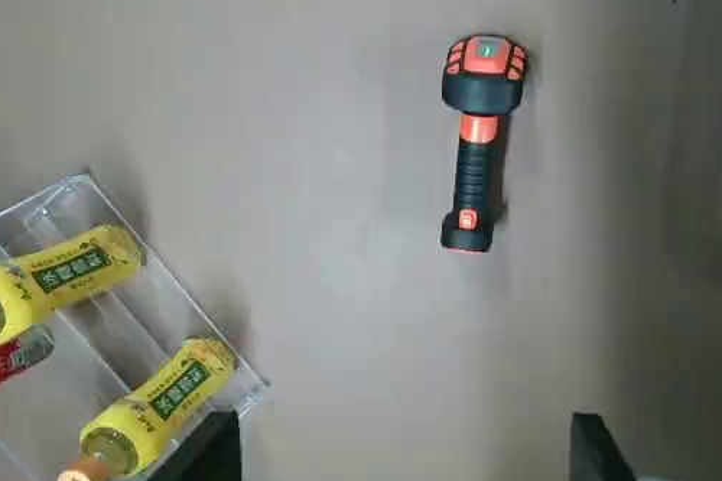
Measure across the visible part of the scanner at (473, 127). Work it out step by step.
Real span: about 18.7 cm
Edges: (451, 248), (491, 37)
Apparent span = sqrt((491 - 451)^2 + (248 - 37)^2) = 215 px
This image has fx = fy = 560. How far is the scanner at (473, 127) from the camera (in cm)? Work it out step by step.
Depth = focal length * real span / apparent span = 560 * 18.7 / 215 = 48.7 cm
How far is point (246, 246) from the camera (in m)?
0.606
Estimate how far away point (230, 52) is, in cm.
55.5
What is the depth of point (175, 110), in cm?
57.4
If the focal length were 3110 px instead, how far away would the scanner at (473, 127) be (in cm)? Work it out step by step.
Depth = focal length * real span / apparent span = 3110 * 18.7 / 215 = 270.5 cm
